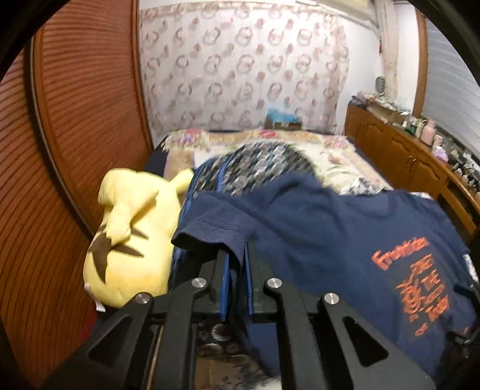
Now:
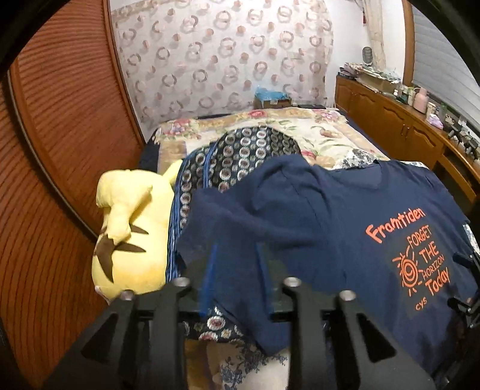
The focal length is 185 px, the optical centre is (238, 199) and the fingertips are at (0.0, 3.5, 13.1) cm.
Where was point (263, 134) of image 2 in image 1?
[280, 152]
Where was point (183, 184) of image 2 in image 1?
[195, 191]
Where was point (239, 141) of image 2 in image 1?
[256, 155]
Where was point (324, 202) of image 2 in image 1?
[334, 224]
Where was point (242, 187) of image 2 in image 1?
[255, 198]
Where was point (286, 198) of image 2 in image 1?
[298, 216]
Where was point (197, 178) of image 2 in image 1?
[211, 187]
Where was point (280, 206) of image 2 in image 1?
[291, 223]
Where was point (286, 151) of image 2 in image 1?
[302, 170]
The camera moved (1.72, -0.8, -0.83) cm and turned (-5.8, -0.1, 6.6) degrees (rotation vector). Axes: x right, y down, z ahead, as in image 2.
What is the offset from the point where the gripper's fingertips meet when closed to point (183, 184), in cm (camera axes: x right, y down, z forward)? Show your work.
In image 1: (195, 191)
Lens distortion: too large to triangulate
Estimated depth ≈ 24.6 cm
Right of the camera ≈ -7.6 cm
Down from the camera ≈ -2.0 cm
From the fingertips = (right, down, depth) − fingertips = (-7.6, -2.0, 24.6) − (0.0, 3.5, 13.1) = (-7.6, -5.5, 11.5) cm
Between the fingers? no
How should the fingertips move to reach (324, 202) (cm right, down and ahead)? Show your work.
In image 1: (334, 224)
Lens distortion: too large to triangulate
Estimated depth ≈ 23.3 cm
Right of the camera ≈ 11.8 cm
Down from the camera ≈ 0.4 cm
From the fingertips = (right, down, depth) − fingertips = (11.8, 0.4, 23.3) − (0.0, 3.5, 13.1) = (11.8, -3.1, 10.2) cm
Between the fingers? no
